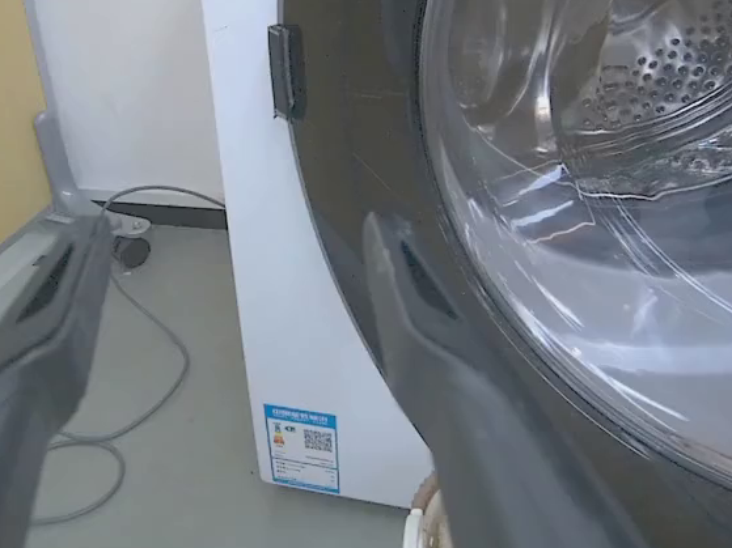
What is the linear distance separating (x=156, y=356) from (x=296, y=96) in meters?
0.598

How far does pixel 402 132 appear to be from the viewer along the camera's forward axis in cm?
42.3

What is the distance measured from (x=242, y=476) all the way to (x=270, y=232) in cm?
35.0

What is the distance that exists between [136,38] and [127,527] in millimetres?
726

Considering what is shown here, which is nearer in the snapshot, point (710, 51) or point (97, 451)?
point (710, 51)

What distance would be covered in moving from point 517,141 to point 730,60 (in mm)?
136

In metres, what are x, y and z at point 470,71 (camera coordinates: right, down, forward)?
(0.069, -0.134, 0.428)

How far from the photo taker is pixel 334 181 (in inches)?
17.11

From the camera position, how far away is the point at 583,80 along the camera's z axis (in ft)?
1.465

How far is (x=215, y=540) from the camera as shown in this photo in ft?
2.181

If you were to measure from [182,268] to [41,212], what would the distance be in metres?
0.293

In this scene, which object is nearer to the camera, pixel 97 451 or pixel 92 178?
pixel 97 451

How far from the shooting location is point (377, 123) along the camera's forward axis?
0.417 meters

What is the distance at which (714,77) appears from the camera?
0.439 metres

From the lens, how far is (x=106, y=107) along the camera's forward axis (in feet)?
3.457

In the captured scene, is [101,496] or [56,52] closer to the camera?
[101,496]

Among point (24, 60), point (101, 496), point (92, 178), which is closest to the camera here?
point (101, 496)

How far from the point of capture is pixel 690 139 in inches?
18.16

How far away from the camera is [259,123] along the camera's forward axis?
44.2 centimetres

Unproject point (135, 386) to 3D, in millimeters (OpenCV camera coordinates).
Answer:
(-307, 152, 843)

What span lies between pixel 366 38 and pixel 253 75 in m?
0.085

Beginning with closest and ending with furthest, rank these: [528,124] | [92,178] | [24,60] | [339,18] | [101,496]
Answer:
[339,18] < [528,124] < [101,496] < [24,60] < [92,178]

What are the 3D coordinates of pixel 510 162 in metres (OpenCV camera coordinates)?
(0.101, -0.080, 0.472)
